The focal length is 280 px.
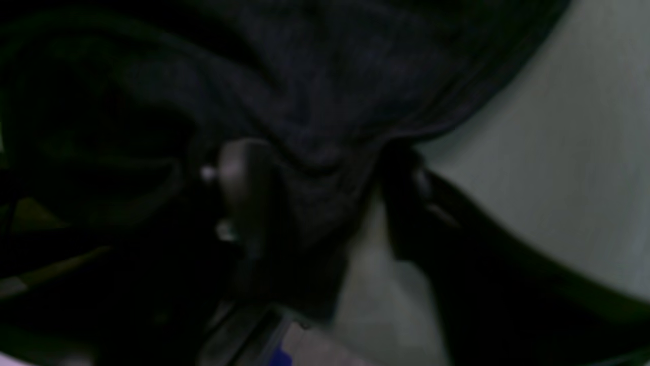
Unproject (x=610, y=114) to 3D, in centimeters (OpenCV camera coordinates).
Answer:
(9.7, -2.4, 9.3)

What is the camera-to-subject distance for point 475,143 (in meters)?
0.096

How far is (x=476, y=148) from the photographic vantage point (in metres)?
0.096

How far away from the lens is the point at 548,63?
95mm

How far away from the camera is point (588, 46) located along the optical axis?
9.2 centimetres

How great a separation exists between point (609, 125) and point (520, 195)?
3.6 cm

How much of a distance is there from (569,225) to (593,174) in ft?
0.064

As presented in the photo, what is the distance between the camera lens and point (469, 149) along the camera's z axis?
97 mm

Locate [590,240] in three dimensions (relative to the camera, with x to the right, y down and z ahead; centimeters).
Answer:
(9.4, 2.0, 9.8)

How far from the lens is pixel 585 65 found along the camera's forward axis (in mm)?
93

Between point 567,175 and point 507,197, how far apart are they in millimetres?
23

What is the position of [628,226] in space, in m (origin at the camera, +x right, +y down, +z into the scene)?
(0.106, 0.015, 0.095)

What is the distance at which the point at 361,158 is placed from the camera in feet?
0.330

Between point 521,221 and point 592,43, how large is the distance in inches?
2.54

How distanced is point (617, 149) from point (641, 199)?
0.063 ft

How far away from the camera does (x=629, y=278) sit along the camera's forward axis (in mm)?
96

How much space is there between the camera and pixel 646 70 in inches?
3.53

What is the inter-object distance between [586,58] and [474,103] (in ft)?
0.133
